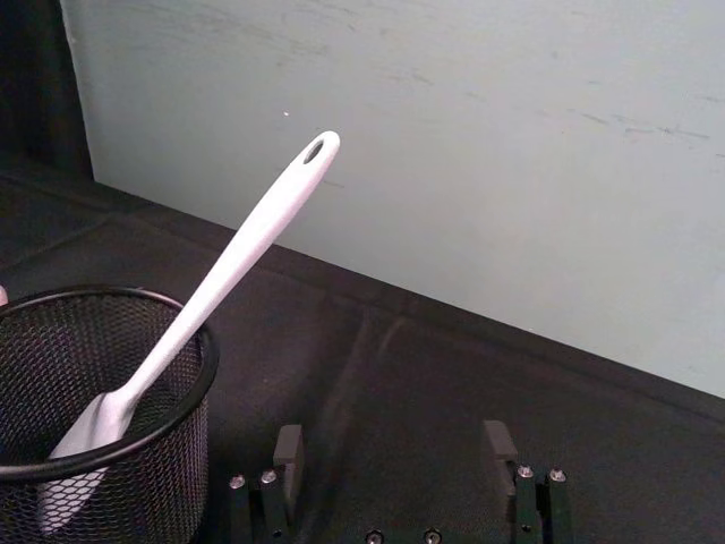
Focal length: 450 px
farther from lens, pixel (441, 334) or pixel (393, 159): Pixel (393, 159).
depth reading for pixel (49, 211): 16.0 inches.
far object pixel (75, 98) vs pixel (574, 449): Pixel (75, 98).
measured depth of pixel (67, 462): 5.0 inches.
